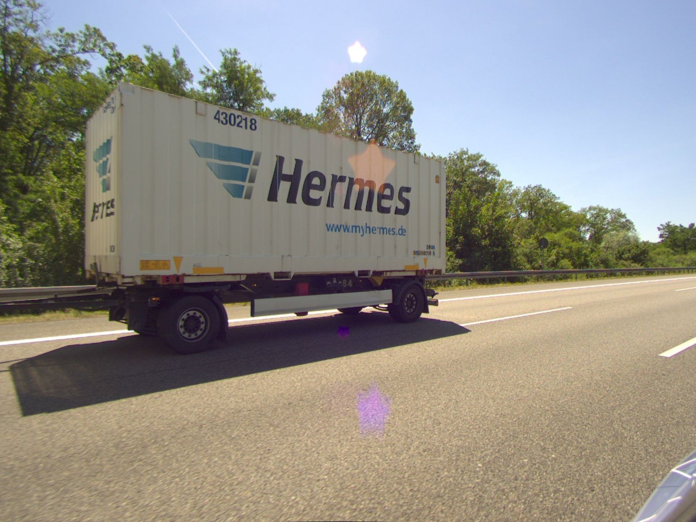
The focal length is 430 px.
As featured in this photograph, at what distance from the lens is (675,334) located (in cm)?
851

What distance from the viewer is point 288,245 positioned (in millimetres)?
7738

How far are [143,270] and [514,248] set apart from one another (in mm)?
27914

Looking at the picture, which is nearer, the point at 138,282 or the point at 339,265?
the point at 138,282

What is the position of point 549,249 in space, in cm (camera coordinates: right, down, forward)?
(1707, -96, 3700)

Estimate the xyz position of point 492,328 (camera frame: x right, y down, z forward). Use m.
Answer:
(2.98, 1.33, 9.04)

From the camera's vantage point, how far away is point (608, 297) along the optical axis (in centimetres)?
1616

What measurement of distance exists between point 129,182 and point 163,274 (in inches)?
92.8

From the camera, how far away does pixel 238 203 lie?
23.3 feet

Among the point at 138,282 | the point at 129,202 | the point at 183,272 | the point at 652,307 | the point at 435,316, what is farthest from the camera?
the point at 652,307

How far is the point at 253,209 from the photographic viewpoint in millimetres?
7304

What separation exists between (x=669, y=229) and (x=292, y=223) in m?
87.3

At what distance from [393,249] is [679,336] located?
18.4ft

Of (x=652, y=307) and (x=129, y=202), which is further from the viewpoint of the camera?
(x=652, y=307)

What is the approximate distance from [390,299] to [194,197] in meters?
4.81

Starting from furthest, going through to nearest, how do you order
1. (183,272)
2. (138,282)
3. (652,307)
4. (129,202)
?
(652,307)
(129,202)
(138,282)
(183,272)

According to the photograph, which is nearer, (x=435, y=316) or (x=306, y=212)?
(x=306, y=212)

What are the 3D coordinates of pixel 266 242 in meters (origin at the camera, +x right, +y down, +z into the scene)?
(-1.41, -0.32, 7.44)

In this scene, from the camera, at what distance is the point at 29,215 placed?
523 cm

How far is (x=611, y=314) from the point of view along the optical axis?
11.3 meters

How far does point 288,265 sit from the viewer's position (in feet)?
25.3

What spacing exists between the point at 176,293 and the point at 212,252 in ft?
3.19

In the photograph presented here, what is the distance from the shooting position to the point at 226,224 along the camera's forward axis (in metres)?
6.97
